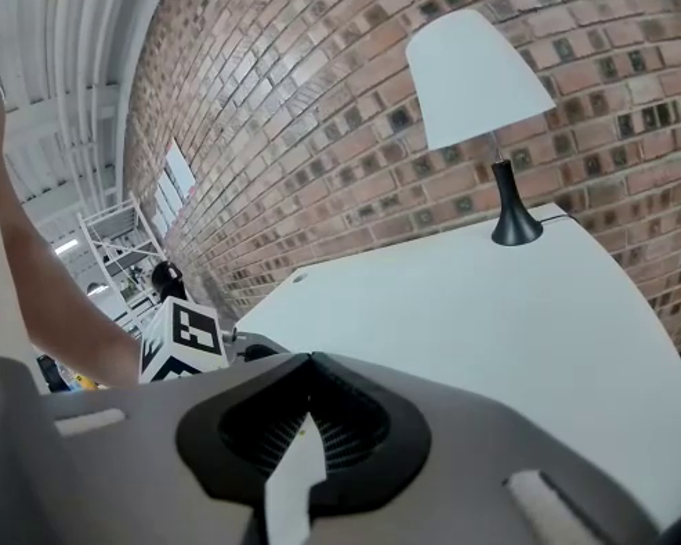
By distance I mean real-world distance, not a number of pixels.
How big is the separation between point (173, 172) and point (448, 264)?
1410 millimetres

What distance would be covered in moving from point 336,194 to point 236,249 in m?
0.662

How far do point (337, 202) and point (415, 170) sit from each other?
0.765 feet

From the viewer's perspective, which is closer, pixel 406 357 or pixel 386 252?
pixel 406 357

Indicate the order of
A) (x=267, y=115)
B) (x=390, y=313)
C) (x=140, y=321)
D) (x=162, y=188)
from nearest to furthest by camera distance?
(x=390, y=313), (x=267, y=115), (x=162, y=188), (x=140, y=321)

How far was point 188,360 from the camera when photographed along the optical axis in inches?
5.22

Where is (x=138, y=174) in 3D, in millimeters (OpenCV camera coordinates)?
(-1759, -834, 1190)

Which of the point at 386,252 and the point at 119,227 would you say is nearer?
the point at 386,252

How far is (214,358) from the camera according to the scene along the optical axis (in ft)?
0.515

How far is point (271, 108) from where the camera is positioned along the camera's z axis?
0.490m

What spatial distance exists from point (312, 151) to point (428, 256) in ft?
1.359

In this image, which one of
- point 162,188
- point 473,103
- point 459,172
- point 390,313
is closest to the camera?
point 473,103

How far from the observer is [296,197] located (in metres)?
0.637

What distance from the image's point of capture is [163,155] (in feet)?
2.840

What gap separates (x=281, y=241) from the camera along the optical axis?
78.4 cm

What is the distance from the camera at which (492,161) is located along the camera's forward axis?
1.186 feet

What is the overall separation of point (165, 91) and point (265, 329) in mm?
1271

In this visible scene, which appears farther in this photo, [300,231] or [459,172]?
[300,231]

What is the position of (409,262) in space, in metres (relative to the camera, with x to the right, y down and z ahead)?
(0.151, -0.021, 0.448)

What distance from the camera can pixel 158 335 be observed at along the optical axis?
0.136 metres

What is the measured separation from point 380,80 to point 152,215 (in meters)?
2.118

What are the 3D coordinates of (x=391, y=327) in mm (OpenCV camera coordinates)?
(75, 80, 303)

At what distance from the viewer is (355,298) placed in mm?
424
